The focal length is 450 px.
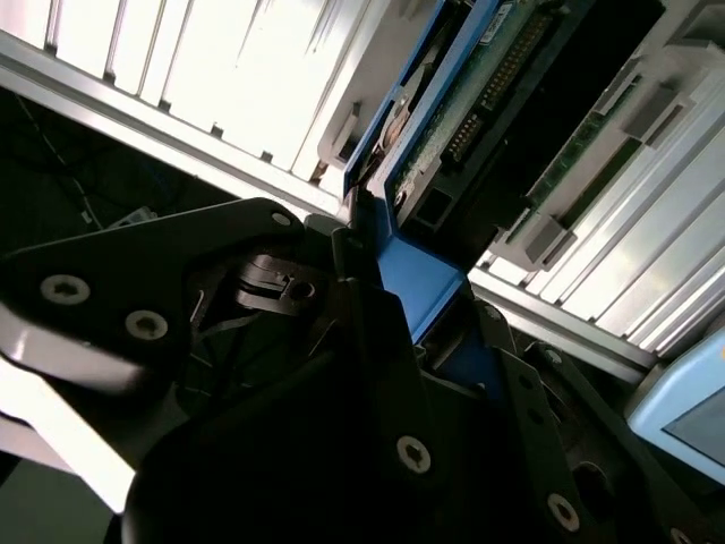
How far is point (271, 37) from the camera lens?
0.297 m

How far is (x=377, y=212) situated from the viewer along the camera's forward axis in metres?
0.144

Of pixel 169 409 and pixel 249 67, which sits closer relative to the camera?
pixel 169 409

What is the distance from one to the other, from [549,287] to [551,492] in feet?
1.142

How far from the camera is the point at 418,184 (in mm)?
130

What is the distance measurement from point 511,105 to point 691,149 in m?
0.306

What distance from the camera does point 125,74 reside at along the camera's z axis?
1.013 feet

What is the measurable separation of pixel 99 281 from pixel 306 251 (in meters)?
0.053

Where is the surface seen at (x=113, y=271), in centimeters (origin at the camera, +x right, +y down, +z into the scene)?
(-4.1, 0.0, 7.3)

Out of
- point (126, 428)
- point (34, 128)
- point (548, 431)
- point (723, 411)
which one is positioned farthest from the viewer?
point (34, 128)

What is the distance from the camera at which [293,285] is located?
10.9 centimetres

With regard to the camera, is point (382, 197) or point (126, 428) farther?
point (382, 197)

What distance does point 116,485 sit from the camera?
6.2cm

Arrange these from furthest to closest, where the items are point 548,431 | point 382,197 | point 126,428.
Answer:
point 382,197 → point 548,431 → point 126,428

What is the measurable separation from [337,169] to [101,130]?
0.176 m

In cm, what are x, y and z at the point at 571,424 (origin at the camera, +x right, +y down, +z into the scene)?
(4.9, 3.6, 10.4)

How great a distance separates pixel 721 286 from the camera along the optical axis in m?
0.386

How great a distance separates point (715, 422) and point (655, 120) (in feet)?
1.013

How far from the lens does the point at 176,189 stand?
1220mm

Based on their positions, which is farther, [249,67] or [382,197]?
[249,67]

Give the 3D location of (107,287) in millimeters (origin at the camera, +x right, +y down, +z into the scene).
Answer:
(-40, 3, 70)

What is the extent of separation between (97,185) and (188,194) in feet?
0.814

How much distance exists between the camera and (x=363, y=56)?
0.977 ft
